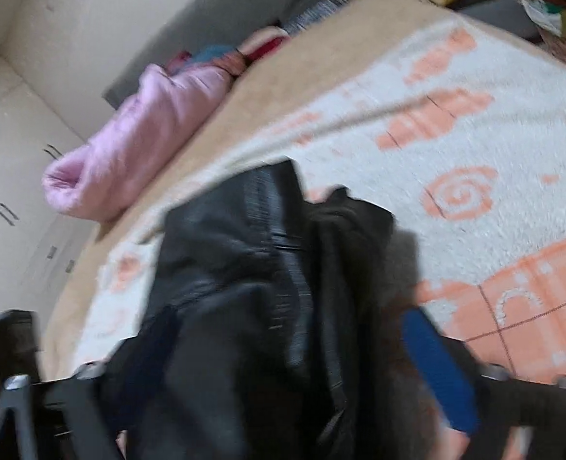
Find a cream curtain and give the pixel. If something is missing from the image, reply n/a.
n/a

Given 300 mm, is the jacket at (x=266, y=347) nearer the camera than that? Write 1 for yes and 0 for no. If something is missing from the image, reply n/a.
1

